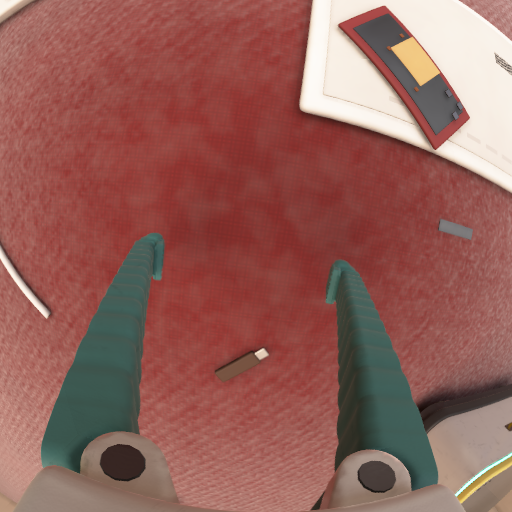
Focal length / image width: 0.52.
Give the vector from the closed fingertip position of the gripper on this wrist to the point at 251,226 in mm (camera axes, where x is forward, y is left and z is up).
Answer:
(83, -4, 55)

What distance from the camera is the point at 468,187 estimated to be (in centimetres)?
38.3

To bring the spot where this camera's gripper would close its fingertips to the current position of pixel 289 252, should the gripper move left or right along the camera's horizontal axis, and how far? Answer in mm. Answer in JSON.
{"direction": "right", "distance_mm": 61}

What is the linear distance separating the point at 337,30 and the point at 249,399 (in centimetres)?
66.7

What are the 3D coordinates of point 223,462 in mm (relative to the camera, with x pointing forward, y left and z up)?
(494, 78, -494)

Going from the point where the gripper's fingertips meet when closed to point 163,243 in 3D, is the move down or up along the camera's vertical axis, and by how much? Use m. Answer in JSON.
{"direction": "up", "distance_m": 0.025}

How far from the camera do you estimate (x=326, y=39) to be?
0.306 metres

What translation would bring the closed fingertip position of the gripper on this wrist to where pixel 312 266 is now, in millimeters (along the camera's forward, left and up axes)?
(99, -98, -5)

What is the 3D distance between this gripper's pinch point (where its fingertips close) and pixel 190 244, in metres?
0.125

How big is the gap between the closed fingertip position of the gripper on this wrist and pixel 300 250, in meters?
0.123

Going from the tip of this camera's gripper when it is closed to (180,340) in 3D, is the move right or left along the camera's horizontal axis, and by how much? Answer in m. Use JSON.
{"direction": "left", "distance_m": 0.117}

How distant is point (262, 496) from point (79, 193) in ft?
2.874

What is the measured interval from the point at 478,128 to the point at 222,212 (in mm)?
509

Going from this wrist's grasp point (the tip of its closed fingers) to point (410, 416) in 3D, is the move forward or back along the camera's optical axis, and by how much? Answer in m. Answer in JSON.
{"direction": "back", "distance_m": 0.240}

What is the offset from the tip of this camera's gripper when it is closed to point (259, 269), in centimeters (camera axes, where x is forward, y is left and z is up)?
(9.7, -1.6, -0.9)

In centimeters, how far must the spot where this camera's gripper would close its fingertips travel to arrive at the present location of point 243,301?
12.2

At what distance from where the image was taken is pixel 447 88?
1.012 feet

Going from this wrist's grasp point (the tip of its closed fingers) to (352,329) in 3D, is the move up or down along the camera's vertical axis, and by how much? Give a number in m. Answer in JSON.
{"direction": "down", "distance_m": 0.029}

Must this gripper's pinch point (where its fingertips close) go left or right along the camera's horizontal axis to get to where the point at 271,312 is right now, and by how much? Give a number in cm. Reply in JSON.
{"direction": "right", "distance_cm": 3.5}

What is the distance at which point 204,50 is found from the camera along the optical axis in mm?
324
